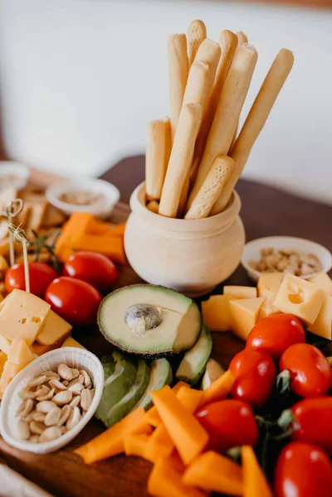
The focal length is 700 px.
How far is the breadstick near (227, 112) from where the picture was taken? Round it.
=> 58 centimeters
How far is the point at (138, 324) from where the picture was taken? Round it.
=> 58 centimeters
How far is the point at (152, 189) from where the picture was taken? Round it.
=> 63 centimeters
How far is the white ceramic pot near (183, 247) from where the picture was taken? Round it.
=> 61 centimeters
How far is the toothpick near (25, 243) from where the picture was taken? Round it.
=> 60 centimeters
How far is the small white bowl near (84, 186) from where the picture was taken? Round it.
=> 89 centimeters
